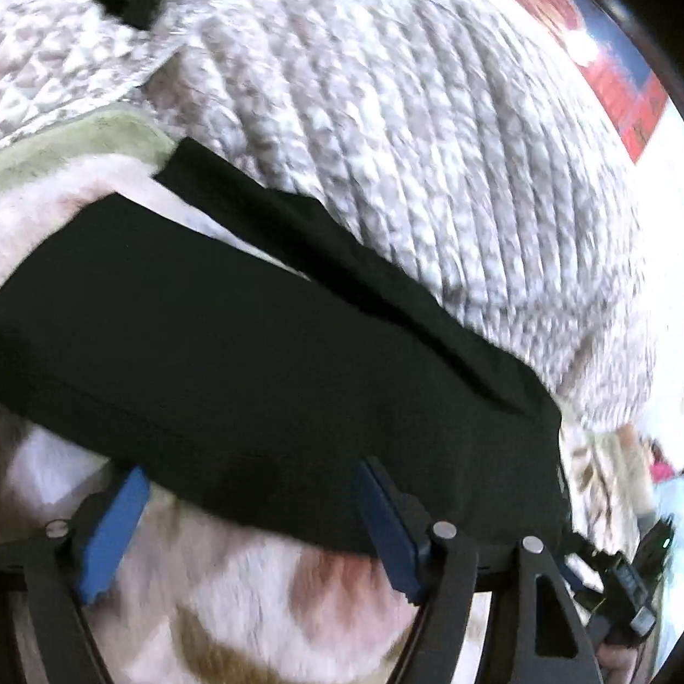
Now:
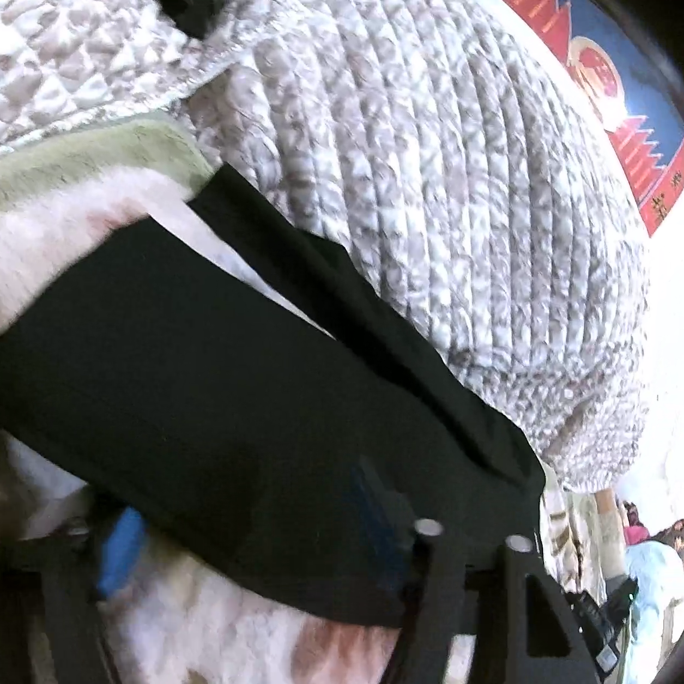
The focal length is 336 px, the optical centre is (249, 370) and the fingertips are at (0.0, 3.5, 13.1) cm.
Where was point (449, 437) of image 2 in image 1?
[453, 376]
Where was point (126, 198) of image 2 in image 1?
[95, 181]
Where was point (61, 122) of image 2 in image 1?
[26, 127]
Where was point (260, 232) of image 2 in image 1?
[230, 196]
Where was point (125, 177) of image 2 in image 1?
[92, 164]
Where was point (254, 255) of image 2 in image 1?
[225, 216]
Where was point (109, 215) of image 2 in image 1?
[79, 196]
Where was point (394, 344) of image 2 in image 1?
[384, 287]
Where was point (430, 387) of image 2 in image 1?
[427, 327]
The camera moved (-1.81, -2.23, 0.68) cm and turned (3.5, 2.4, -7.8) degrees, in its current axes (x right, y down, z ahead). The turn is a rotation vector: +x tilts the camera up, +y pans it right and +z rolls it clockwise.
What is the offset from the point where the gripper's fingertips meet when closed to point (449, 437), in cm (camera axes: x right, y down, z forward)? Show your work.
In image 1: (453, 376)
Lens distortion: too large to triangulate
Depth by eye: about 25.2 cm
Right of the camera: about 17.4 cm
Down from the camera: about 5.9 cm
Offset = (right, down, depth) - fingertips = (17.4, 5.9, 25.2) - (0.0, 3.5, 13.1) = (17.4, 2.4, 12.1) cm
Would the fingertips close on that exact spot? no
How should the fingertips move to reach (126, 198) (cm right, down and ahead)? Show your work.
In image 1: (95, 181)
Lens distortion: too large to triangulate
Depth by eye: about 17.3 cm
Right of the camera: about -7.4 cm
Down from the camera: about -10.3 cm
Offset = (right, down, depth) - fingertips = (-7.4, -10.3, 17.3) - (0.0, 3.5, 13.1) = (-7.4, -13.8, 4.2) cm
Would the fingertips close on that exact spot? no
